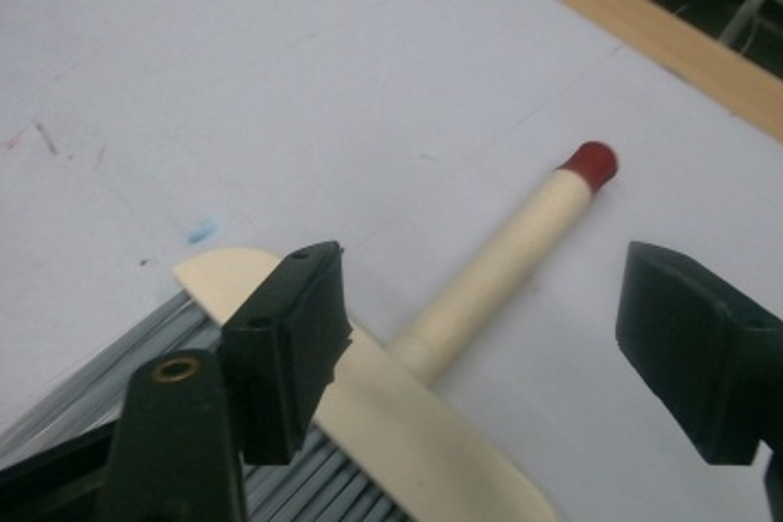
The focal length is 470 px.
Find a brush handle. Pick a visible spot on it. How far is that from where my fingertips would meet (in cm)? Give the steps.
Where the fingertips would meet: pixel (482, 288), depth: about 11.2 cm
Brush handle: pixel (431, 342), depth: about 16.9 cm
Ahead = object depth - fingertip depth = 16.9 - 11.2 = 5.7 cm
Right of the fingertips: about -1.4 cm
Down from the fingertips: about 2.3 cm
Straight-line distance = sqrt(ahead^2 + right^2 + down^2) = sqrt(5.7^2 + (-1.4)^2 + 2.3^2) = 6.3 cm
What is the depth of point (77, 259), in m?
0.180
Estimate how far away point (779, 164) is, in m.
0.267
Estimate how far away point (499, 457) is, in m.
0.144
